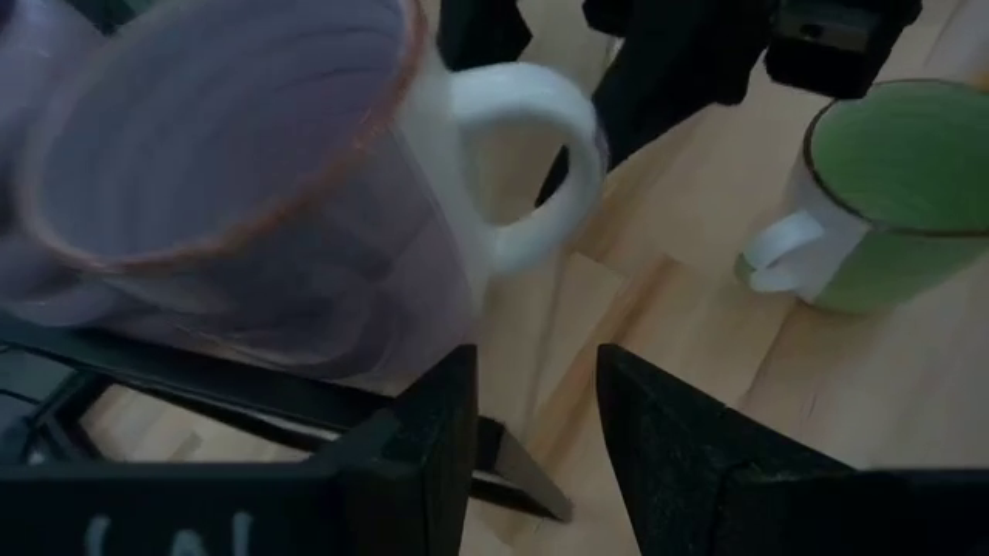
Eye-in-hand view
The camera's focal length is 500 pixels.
In a list sorted by decreasing x-coordinate, would an object exactly at the image centre come before or after the white handle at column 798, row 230?
Answer:
After.
If fog creeps into the image from the bottom edge, which of the white handle or the ribbed pale purple ceramic mug at column 263, row 77 is swallowed first?
Answer:
The white handle.
To move the view from the ribbed pale purple ceramic mug at column 263, row 77 over to the white handle, should the frame pan left or right?
Answer:
Right.
Suppose this picture is shown in an ordinary, unmirrored preview. Does the ribbed pale purple ceramic mug at column 263, row 77 appear on the left or right side of the green mug at column 884, row 229?
Answer:
Left.
Should a person facing the camera turn left to look at the green mug at column 884, row 229?
Answer:
Yes.
A robot ignoring depth compares the image sizes of the ribbed pale purple ceramic mug at column 263, row 77 and the white handle. Would it overestimate or underestimate the true size of the white handle relative to the ribbed pale purple ceramic mug at column 263, row 77?
Answer:
Underestimate.
